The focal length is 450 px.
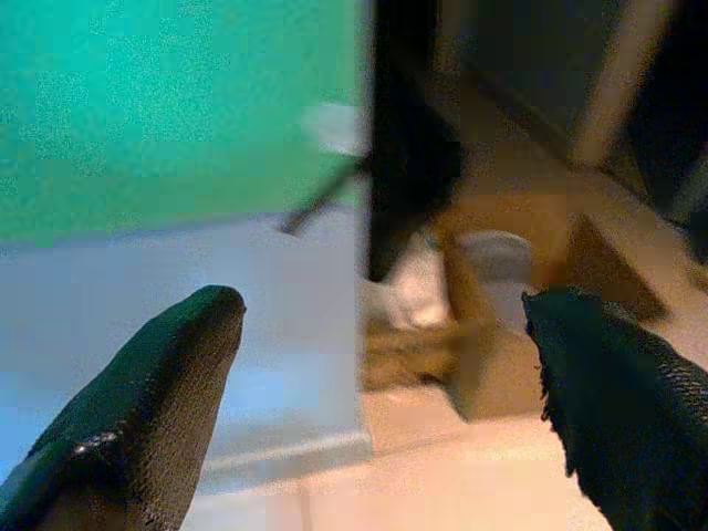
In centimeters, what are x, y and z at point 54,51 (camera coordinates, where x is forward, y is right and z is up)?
(31.0, -20.8, 14.5)

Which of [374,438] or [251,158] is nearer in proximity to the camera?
[251,158]

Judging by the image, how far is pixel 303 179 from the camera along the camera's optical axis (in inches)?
16.34

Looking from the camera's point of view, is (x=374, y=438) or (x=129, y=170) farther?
(x=374, y=438)

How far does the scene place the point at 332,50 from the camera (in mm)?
347

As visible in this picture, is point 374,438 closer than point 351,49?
No

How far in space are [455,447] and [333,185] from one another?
62.9 cm

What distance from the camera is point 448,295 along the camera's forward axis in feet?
2.919

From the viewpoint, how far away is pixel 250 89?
35.3 centimetres

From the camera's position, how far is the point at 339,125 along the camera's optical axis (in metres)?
0.387

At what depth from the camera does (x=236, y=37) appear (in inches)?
12.90

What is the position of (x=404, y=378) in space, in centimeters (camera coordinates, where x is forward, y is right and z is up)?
(90.7, 10.1, -24.0)

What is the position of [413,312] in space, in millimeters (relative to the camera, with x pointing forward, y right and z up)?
(831, 108, -97)

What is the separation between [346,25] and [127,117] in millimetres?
184

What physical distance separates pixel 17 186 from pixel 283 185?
0.218m

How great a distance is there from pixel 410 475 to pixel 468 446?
0.123 meters

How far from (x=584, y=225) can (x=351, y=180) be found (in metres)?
0.695

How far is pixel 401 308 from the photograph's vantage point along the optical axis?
0.815 metres

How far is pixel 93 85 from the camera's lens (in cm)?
33.0

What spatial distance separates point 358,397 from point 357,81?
19.79 inches

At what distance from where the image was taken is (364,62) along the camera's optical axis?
0.359m
